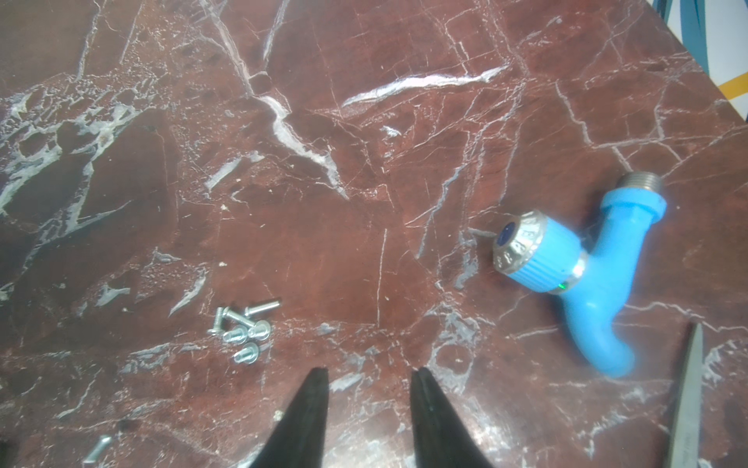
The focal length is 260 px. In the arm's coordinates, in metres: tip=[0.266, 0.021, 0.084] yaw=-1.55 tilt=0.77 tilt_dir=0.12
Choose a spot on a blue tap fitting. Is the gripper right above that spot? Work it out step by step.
Blue tap fitting: pixel (541, 257)
Going straight down, the gripper lands at: (380, 353)
Gap right in the image ≈ 0.086 m
Gap up in the image ≈ 0.048 m
Image right, in the arm's axes = (cos(yaw), sin(yaw)) = (cos(-1.55), sin(-1.55)) = (0.021, -1.000)
Image up, in the arm's axes = (-sin(yaw), cos(yaw)) = (1.000, 0.021)
Move = gap right * image right + gap up * image up = 0.086 * (0.021, -1.000) + 0.048 * (1.000, 0.021) = (0.050, -0.085) m
Target = tip + move = (0.266, 0.021) + (0.050, -0.085) = (0.316, -0.064) m
Length of the move = sqrt(0.050^2 + (-0.085)^2) = 0.099 m
Lined up (within 0.02 m)? 0.099 >= 0.02, so no
